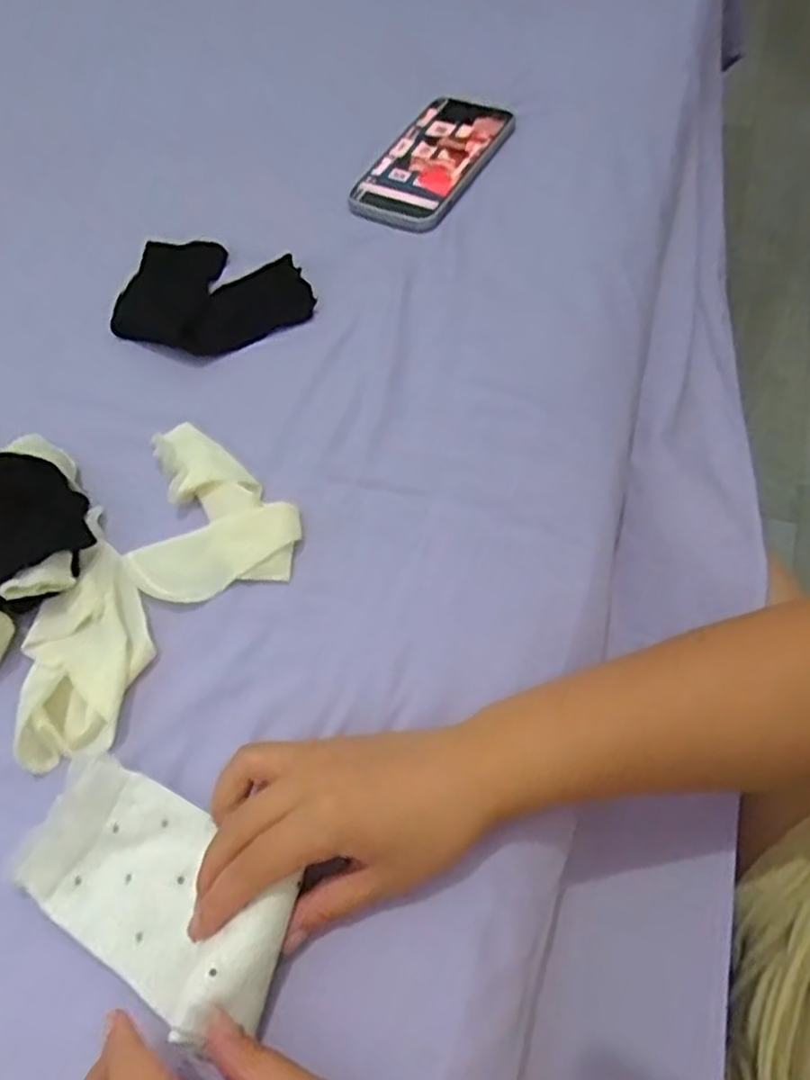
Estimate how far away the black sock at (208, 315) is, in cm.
52.4
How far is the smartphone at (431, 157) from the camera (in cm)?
59.4
